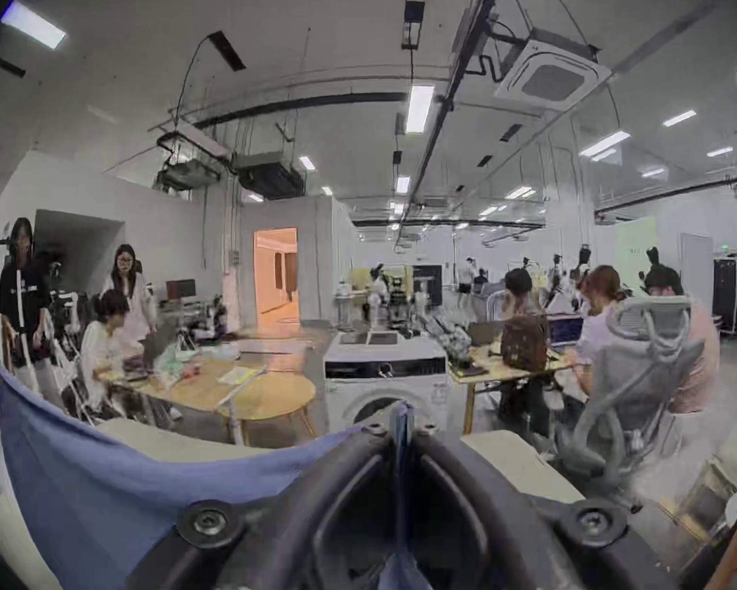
The camera's distance to pixel column 373, row 204 is greater than its distance to pixel column 292, row 230 by one hundred fifty-seven centimetres.
Comparing pixel column 269, row 179 and pixel column 217, row 402, the more distant object is pixel column 269, row 179.
Looking at pixel column 528, row 181 and pixel column 425, row 371, the one further back is pixel column 528, row 181.
